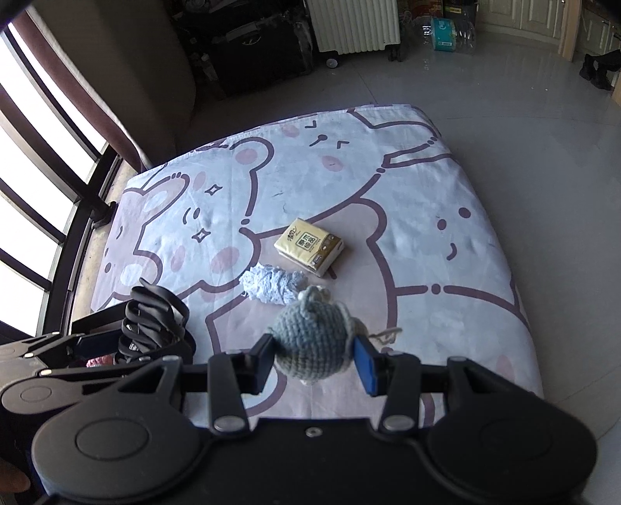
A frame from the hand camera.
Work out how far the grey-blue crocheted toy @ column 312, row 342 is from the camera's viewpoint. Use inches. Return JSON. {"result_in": 4.9}
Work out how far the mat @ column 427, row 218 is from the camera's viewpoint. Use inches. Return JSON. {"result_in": 14.7}
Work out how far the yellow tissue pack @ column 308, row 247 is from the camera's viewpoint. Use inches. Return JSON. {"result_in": 14.1}
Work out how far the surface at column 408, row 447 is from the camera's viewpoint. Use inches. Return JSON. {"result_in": 1.9}
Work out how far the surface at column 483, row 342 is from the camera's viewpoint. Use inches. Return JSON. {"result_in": 11.3}
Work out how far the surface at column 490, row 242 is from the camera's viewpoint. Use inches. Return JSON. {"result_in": 13.6}
